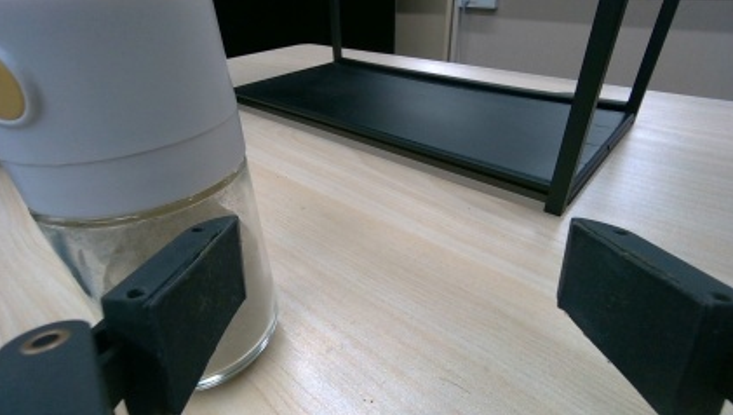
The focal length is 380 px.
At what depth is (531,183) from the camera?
0.690 ft

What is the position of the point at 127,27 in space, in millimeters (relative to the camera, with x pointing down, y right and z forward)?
(-31, -41, 65)

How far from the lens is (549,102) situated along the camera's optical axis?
335 millimetres

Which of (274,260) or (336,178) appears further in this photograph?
(336,178)

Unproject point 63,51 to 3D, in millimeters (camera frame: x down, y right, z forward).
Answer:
(-26, -50, 62)

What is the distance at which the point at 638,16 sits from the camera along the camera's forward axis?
1119 millimetres

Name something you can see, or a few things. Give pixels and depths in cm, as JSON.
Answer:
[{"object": "jar", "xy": [127, 147], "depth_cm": 7.3}]

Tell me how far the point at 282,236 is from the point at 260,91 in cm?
25.7

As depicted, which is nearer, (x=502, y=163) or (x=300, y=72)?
(x=502, y=163)

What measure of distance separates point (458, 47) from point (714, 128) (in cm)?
144.2

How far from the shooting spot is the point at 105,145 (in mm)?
71

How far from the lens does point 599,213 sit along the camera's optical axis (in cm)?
19.6

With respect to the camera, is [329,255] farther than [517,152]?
No

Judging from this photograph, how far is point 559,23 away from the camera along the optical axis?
1.271 meters

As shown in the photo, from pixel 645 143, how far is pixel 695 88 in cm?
117.3

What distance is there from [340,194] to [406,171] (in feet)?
0.158

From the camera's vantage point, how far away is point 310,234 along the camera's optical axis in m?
0.185

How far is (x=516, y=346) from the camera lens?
128 mm
